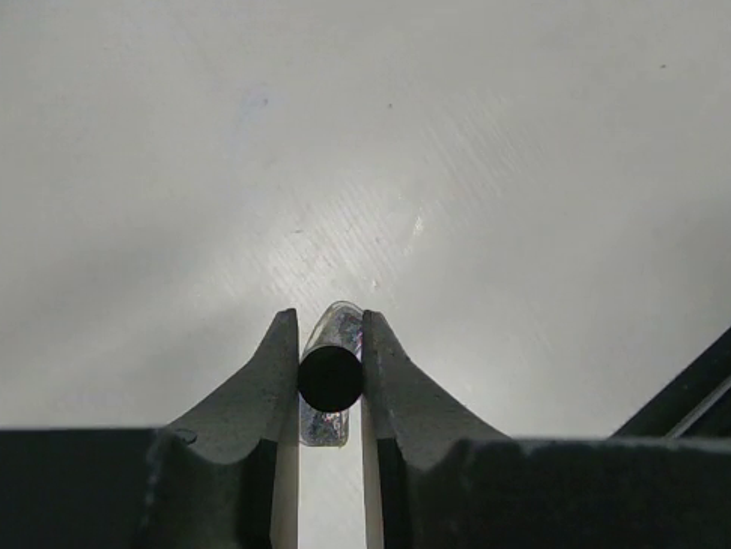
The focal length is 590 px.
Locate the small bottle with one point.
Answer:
(333, 376)

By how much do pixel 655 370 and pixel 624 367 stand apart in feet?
0.082

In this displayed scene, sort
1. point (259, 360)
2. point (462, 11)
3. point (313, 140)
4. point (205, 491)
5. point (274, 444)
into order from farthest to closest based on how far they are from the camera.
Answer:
point (462, 11), point (313, 140), point (259, 360), point (274, 444), point (205, 491)

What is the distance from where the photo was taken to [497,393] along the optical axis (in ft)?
1.243

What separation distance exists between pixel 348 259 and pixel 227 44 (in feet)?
0.478

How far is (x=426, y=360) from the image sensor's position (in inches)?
14.41

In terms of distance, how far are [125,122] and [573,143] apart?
0.946 feet

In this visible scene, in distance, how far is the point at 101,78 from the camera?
1.049 feet

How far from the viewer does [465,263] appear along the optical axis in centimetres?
37.7

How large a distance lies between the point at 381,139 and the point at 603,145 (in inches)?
6.38

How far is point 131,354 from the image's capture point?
317mm

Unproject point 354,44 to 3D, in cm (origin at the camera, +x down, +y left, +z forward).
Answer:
(-14.3, 0.7, 36.3)

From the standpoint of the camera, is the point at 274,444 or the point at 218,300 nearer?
the point at 274,444

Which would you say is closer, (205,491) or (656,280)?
(205,491)

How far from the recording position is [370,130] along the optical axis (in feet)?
1.192

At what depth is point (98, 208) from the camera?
12.44 inches

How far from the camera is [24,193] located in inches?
12.02

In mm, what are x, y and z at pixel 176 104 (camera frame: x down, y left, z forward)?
(-97, 108, 331)
